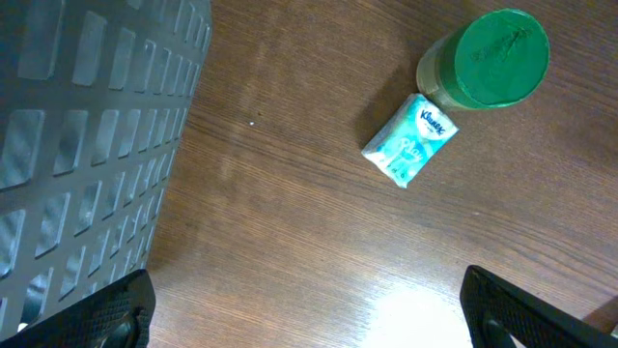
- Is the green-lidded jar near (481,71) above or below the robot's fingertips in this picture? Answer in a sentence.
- In the picture, the green-lidded jar near (481,71) is above the robot's fingertips.
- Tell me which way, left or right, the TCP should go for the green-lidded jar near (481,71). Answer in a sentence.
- For the green-lidded jar near (481,71), it's right.
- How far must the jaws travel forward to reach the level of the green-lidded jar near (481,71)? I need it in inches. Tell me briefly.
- Around 6.1 inches to go.
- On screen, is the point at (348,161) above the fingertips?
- Yes.
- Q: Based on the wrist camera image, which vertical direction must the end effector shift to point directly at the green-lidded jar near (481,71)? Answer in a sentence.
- Move the hand up.
